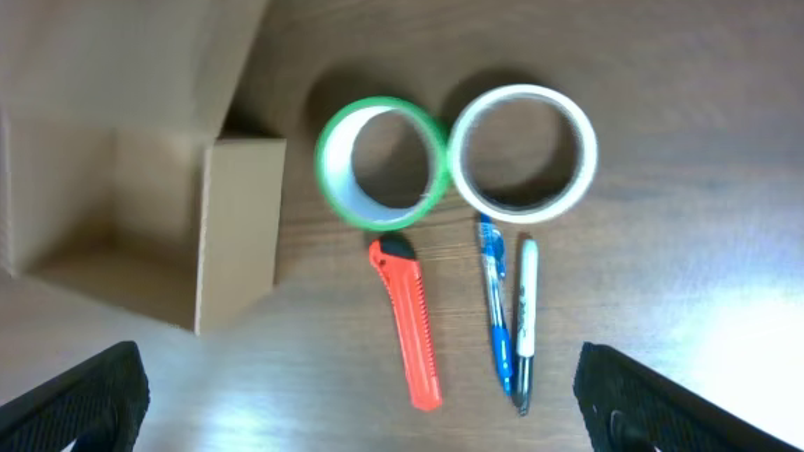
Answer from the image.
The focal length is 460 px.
To help someone find the blue pen at (491, 244), should I tell them to look right of the green tape roll at (364, 213) in the image? yes
Looking through the back of a transparency of this image, is the green tape roll at (364, 213) on the left or right of the blue pen at (491, 244)? right
